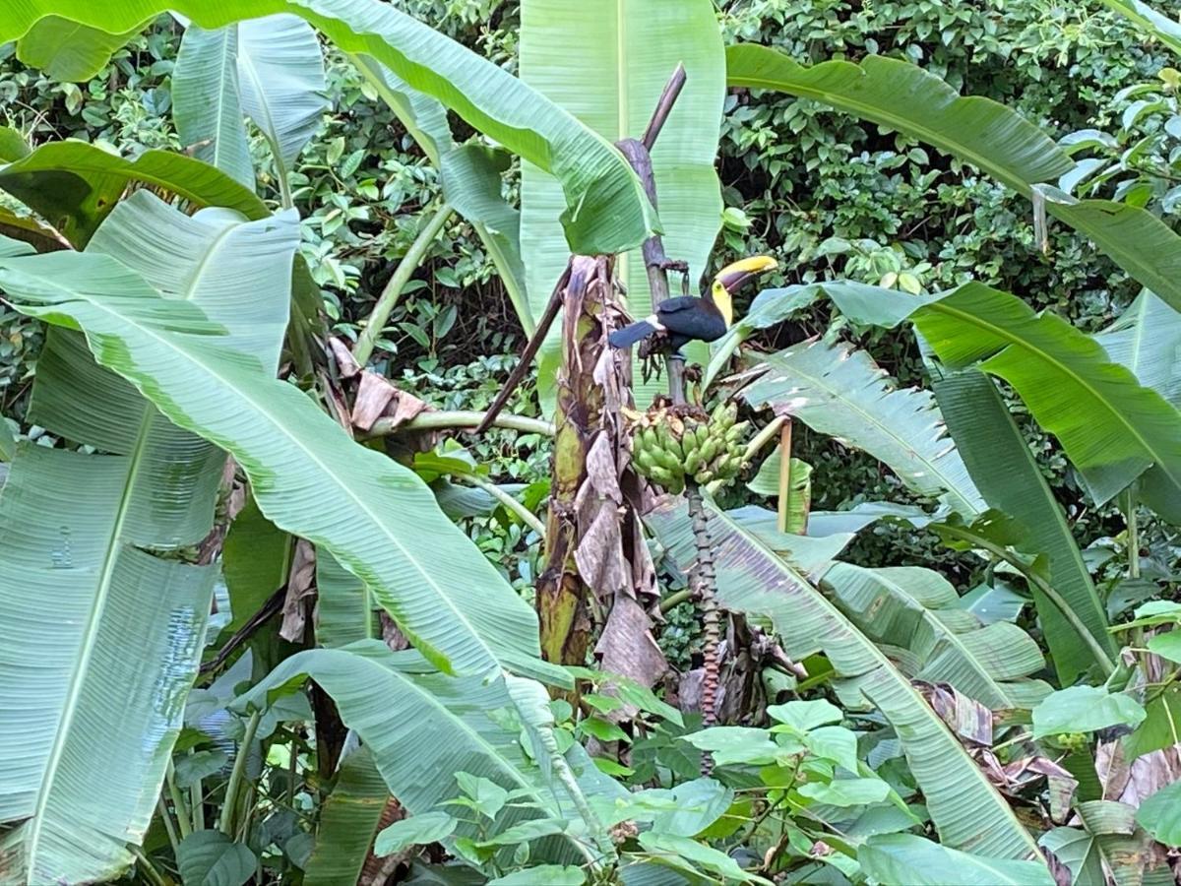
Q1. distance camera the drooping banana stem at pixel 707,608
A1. Approx. 4.48 m

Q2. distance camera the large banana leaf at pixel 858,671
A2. Approx. 4.87 m

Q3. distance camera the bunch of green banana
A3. Approx. 4.56 m

